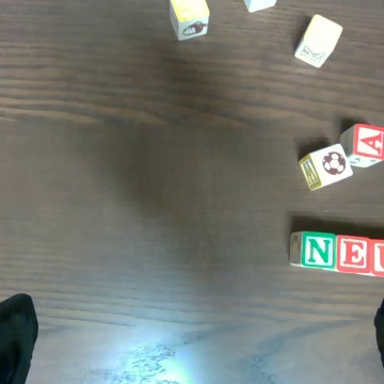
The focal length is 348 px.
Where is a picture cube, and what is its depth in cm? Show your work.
Location: (325, 167)
Endpoints: (303, 175), (345, 158)
Size in the image = sqrt((345 - 303)**2 + (175 - 158)**2) = 45 px
True size ~ 4.0 cm
Depth = focal length * true size / size in the image = 348 * 4.0 / 45 = 30.9 cm
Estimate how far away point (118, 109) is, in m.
0.325
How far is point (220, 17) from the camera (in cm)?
34.9
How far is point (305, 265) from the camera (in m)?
0.283
